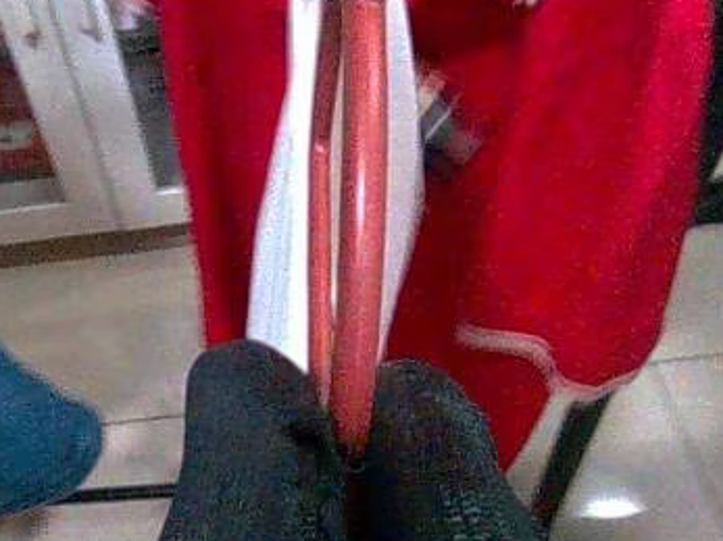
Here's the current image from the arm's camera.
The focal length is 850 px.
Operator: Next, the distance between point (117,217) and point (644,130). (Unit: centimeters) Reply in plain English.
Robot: Taking depth into account, point (117,217) and point (644,130) are 92 cm apart.
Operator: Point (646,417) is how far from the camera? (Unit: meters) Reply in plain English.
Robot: In this image, the depth of point (646,417) is roughly 0.99 m.
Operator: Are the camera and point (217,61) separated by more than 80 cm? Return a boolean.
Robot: False
